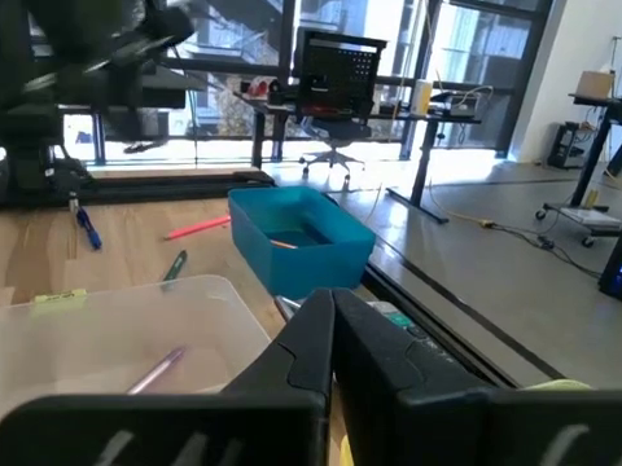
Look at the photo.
the surface at (x=489, y=268) / the surface at (x=351, y=21) distance	2.38 m
the surface at (x=244, y=163) / the surface at (x=44, y=436) distance	3.51 m
the surface at (x=595, y=159) / the surface at (x=274, y=321) distance	3.54 m
the surface at (x=595, y=159) range from camera	3.16 m
the surface at (x=489, y=268) distance from lens	2.53 m
